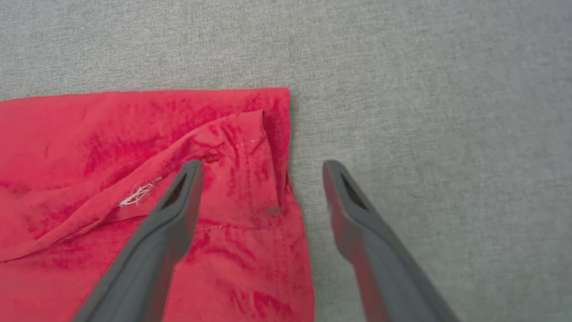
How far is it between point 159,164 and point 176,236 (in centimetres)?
9.2

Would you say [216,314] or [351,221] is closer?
[351,221]

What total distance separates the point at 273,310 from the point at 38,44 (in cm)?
24.2

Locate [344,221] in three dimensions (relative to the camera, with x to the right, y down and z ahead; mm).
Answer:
(16, 17, 87)

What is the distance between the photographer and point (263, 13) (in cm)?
18.7

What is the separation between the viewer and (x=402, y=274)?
0.070m

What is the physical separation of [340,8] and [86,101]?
167 mm

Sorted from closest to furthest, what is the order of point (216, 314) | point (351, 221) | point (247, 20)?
point (351, 221), point (216, 314), point (247, 20)

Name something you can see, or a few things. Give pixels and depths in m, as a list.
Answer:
- garment [50,179]: 0.171 m

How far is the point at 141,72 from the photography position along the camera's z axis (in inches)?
7.27

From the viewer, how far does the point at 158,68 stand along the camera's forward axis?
0.184 m

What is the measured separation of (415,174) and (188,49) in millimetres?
153

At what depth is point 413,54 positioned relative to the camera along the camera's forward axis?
175mm

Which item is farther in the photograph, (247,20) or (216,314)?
(247,20)

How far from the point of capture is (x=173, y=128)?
0.166 meters

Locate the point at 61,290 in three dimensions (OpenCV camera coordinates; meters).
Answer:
(-0.130, 0.076, 0.162)

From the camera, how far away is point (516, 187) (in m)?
0.159

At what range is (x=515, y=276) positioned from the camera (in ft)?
0.506
